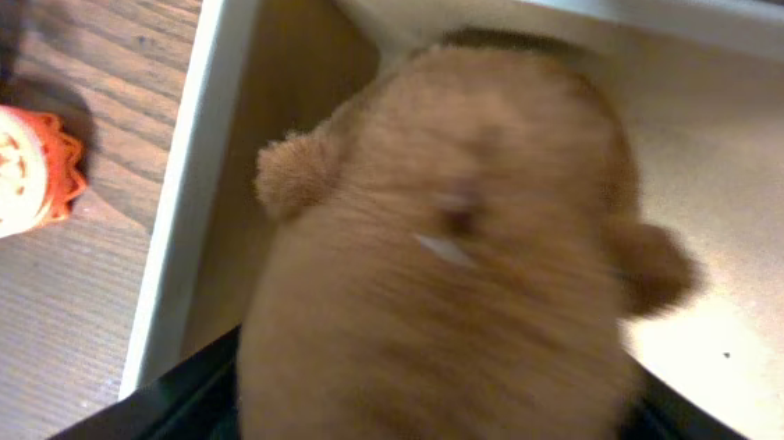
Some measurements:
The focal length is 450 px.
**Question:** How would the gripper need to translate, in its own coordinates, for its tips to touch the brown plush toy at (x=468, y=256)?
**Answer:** 0.008 metres right, 0.036 metres up and 0.019 metres back in the hand's frame.

